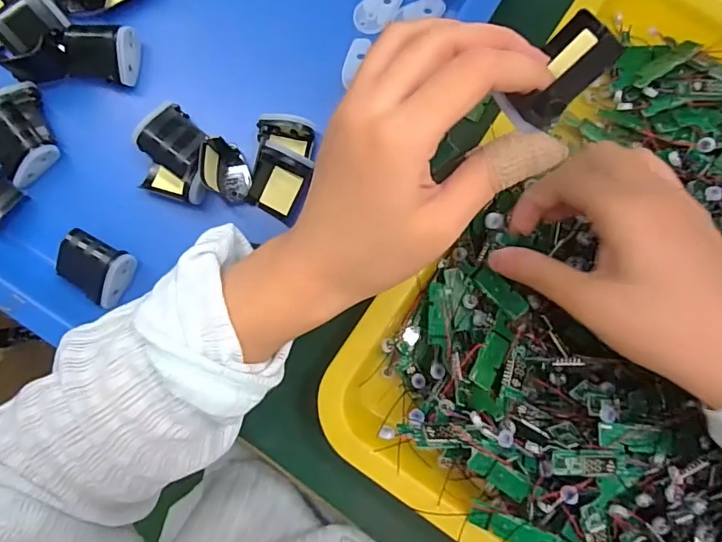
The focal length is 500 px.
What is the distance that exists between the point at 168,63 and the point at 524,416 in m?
0.306

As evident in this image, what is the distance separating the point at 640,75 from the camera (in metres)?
0.304

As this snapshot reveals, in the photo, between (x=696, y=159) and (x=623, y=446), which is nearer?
(x=623, y=446)

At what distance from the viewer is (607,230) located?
0.226 m

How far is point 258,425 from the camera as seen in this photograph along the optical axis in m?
0.309

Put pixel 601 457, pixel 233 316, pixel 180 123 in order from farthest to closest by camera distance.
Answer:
1. pixel 180 123
2. pixel 601 457
3. pixel 233 316

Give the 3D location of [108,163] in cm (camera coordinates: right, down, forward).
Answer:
(-16.6, -7.0, 30.8)

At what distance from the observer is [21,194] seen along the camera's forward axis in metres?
0.297

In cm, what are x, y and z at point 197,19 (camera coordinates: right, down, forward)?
(-11.2, -17.2, 32.1)

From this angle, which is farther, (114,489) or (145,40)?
(145,40)

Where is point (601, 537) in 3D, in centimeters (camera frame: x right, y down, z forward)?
(11.7, 13.1, 27.5)

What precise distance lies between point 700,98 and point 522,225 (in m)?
0.136

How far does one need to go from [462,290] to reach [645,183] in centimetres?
10.4

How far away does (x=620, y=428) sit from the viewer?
271 mm

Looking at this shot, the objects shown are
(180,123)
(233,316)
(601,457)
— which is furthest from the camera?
(180,123)

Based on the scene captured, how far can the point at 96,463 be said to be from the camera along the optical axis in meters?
0.221

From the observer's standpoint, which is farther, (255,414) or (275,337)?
(255,414)

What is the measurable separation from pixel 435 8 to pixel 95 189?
247 mm

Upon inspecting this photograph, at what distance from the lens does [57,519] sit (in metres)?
0.217

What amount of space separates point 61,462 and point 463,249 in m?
0.229

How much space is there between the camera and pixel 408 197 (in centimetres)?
18.3

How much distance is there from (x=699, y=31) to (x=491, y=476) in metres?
0.277

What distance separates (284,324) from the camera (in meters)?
0.213
